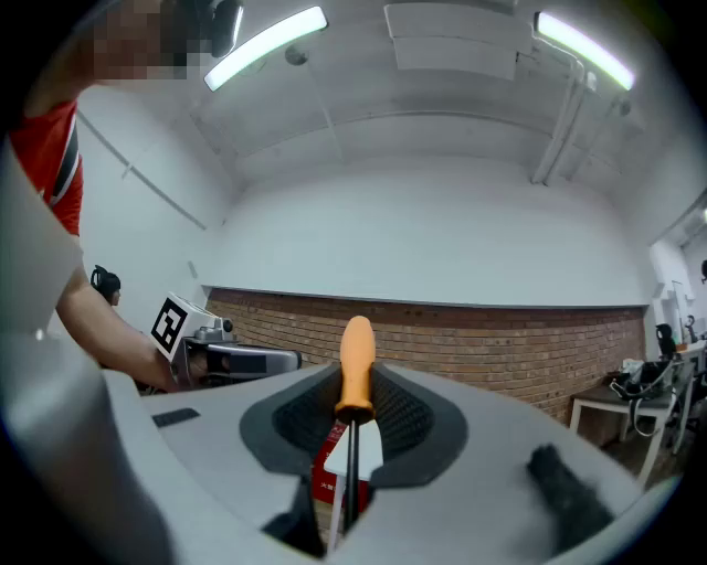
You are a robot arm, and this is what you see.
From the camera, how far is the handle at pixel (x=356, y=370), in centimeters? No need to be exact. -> 11 cm.
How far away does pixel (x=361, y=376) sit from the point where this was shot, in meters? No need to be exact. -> 0.10 m.
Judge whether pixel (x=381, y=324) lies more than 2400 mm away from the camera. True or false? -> False.
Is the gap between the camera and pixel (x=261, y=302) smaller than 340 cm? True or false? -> True.
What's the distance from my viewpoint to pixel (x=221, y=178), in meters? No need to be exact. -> 1.83 m.
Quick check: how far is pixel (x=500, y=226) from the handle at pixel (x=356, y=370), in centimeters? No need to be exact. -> 159 cm.
